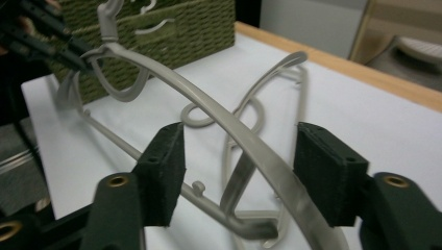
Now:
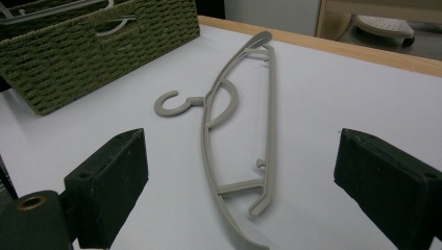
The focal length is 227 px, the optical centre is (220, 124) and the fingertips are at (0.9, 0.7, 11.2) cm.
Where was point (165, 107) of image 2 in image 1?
[191, 117]
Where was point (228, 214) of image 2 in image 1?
[241, 244]
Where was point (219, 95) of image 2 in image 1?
[246, 112]
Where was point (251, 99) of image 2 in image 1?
[278, 121]
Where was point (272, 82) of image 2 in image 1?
[301, 108]
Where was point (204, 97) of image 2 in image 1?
[231, 112]
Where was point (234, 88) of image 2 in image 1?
[261, 107]
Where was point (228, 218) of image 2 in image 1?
[240, 247]
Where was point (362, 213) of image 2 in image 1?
out of view
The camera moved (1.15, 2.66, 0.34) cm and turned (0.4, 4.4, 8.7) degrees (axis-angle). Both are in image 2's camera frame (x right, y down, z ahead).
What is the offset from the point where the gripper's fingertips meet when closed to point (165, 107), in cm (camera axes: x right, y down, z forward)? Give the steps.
Same point in image 1: (191, 117)
Lens distortion: small
Corrected for the turn = (191, 117) rotated by (-0.4, -4.4, -8.7) degrees = (173, 124)
Disparity in y = 124 - 107 = 17 px
Pixels from centre = 124 - 124 = 0 px
Depth = (focal length * move down - pixels from centre * move ahead) / disparity = (227 * 2.66 - 0 * 0.34) / 17 = (603.82 - 0) / 17 = 603.82 / 17 = 35.5 cm
Right of the camera = (x - centre x) * depth / focal length = (165 - 220) * 35.5 / 227 = -8.6 cm
Down from the camera = (y - centre y) * depth / focal length = (107 - 124) * 35.5 / 227 = -2.7 cm
From the fingertips = (right, down, depth) - fingertips = (-8.6, -2.7, 35.5) - (0.9, 0.7, 11.2) = (-9.5, -3.4, 24.3) cm
Would closing now pinch that exact spot? no
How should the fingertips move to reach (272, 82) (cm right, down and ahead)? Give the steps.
Same point in image 1: (301, 108)
Lens distortion: small
Corrected for the turn = (301, 108) rotated by (-0.4, -4.4, -8.7) degrees = (279, 99)
Disparity in y = 99 - 82 = 17 px
Pixels from centre = 99 - 124 = -25 px
Depth = (focal length * move down - pixels from centre * move ahead) / disparity = (227 * 2.66 - (-25) * 0.34) / 17 = (603.82 - (-8.5)) / 17 = 612.32 / 17 = 36.0 cm
Right of the camera = (x - centre x) * depth / focal length = (272 - 220) * 36.0 / 227 = 8.2 cm
Down from the camera = (y - centre y) * depth / focal length = (82 - 124) * 36.0 / 227 = -6.7 cm
From the fingertips = (right, down, depth) - fingertips = (8.2, -6.7, 36.0) - (0.9, 0.7, 11.2) = (7.3, -7.4, 24.8) cm
Would closing now pinch that exact spot? no
